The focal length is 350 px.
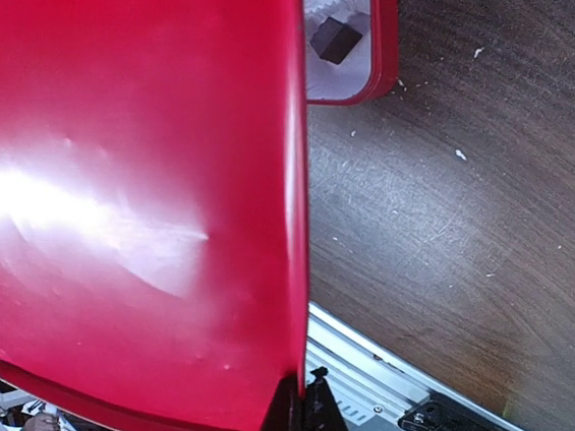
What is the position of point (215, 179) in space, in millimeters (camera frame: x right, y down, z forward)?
(-20, -10, 93)

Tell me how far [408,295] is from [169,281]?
0.215 m

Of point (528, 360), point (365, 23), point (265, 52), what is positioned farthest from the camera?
point (528, 360)

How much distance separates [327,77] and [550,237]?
19.6 centimetres

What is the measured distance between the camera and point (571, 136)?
16.4cm

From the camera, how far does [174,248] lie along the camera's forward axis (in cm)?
9.9

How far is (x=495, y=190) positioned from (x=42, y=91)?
0.250 metres

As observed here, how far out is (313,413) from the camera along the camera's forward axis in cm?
7.2

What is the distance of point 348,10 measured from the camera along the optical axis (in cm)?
20.2

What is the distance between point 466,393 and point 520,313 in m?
0.108

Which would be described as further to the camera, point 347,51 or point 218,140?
point 347,51

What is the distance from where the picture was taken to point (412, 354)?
0.283 metres

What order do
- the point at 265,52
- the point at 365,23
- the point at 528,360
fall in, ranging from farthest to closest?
the point at 528,360 → the point at 365,23 → the point at 265,52

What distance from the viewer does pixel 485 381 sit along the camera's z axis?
10.13 inches

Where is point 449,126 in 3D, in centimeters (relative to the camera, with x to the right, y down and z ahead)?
(10.5, -5.8, 20.3)

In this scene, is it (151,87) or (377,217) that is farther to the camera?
(377,217)

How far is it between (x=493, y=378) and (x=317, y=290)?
18.8 cm

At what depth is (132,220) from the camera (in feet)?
0.322

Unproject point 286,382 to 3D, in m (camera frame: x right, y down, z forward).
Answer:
(-0.001, 0.045, 0.086)

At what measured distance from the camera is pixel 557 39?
0.146 meters

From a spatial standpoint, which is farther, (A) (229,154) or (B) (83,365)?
(B) (83,365)

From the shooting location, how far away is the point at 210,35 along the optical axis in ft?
0.279

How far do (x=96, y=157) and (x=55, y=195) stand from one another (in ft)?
0.076
